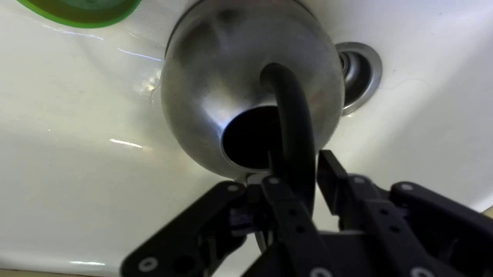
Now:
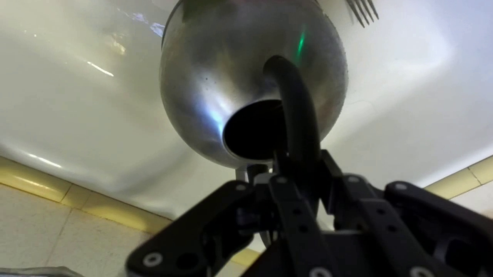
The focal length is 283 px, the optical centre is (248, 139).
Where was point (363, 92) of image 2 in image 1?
[406, 69]
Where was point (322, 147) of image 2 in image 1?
[371, 148]
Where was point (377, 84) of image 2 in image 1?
[423, 53]
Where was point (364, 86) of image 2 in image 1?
[406, 61]
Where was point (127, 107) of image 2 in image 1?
[132, 166]
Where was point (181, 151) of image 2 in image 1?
hidden
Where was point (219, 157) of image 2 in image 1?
moved
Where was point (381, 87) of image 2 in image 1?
[430, 55]
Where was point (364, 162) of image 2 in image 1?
[434, 158]
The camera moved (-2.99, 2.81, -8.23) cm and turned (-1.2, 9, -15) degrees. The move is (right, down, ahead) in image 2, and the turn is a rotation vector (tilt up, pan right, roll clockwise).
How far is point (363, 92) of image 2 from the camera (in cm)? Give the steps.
Same point in image 1: (406, 69)
Lens distortion: small
With the camera's turn undone = (406, 69) rotated by (1.2, -9, 15) degrees = (365, 103)
Parallax in y = 103 - 92 = 11 px
Pixels from centre = 103 - 139 = -36 px
Depth = (focal length * move down - pixels from centre * move ahead) / parallax = (283 * 2.81 - (-36) * (-8.23)) / 11 = (795.23 - 296.28) / 11 = 498.95 / 11 = 45.4 cm
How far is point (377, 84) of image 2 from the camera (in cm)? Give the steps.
Same point in image 1: (423, 53)
Lens distortion: small
With the camera's turn undone = (423, 53) rotated by (1.2, -9, 15) degrees = (383, 93)
Parallax in y = 93 - 84 = 9 px, too small to triangulate
Estimated depth ~ 44.7 cm
